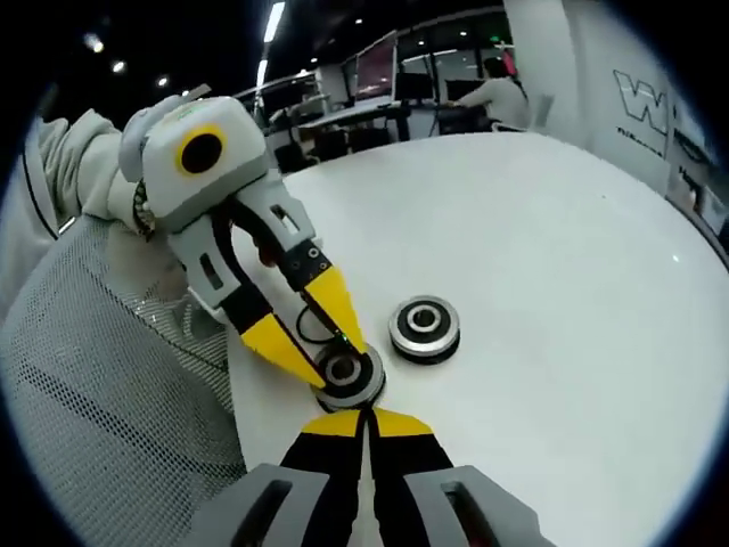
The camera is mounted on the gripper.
Q: Which is more close to camera, the spot at pixel (497,148) or the spot at pixel (538,339)? Use a full sentence.
A: Of the spot at pixel (497,148) and the spot at pixel (538,339), the one in front from the camera's view is the spot at pixel (538,339).
Q: Which is more close to camera, the spot at pixel (448,95) or the spot at pixel (259,325)? Use a full sentence.
A: Of the spot at pixel (448,95) and the spot at pixel (259,325), the one in front from the camera's view is the spot at pixel (259,325).
Q: Which is more close to camera, the spot at pixel (435,398) or the spot at pixel (551,152)? Use a full sentence.
A: Of the spot at pixel (435,398) and the spot at pixel (551,152), the one in front from the camera's view is the spot at pixel (435,398).
Q: What's the depth of the spot at pixel (423,351) in this frame? Use a full sentence.
A: The distance from the camera to the spot at pixel (423,351) is 0.127 m.
